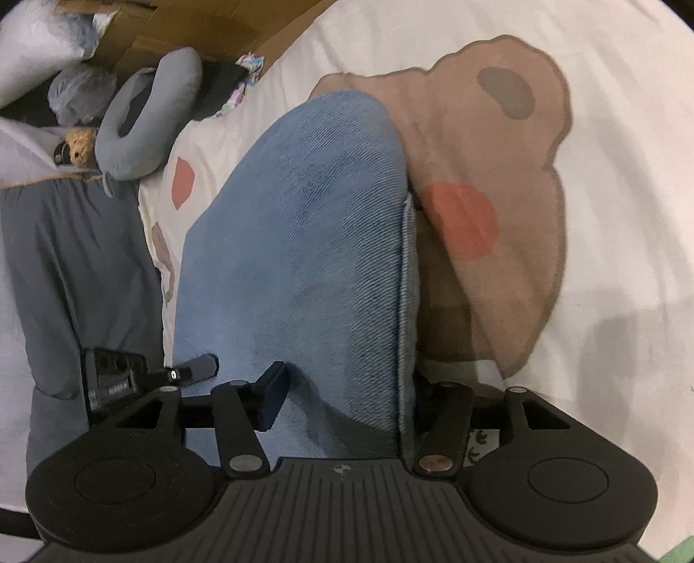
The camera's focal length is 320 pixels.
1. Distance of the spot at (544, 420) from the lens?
It's about 2.8 inches away.
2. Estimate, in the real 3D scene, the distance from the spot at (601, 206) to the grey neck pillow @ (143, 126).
Just about 23.0 inches.
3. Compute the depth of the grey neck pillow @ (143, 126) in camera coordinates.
Somewhere near 15.9 inches.
